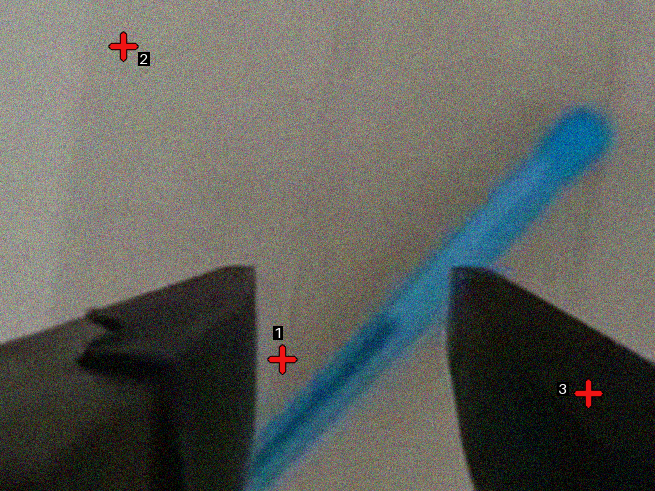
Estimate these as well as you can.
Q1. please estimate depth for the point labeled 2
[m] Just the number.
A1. 0.162

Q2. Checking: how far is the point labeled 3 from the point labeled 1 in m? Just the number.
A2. 0.092

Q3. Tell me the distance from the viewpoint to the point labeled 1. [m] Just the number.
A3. 0.166

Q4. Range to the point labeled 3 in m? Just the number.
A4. 0.079

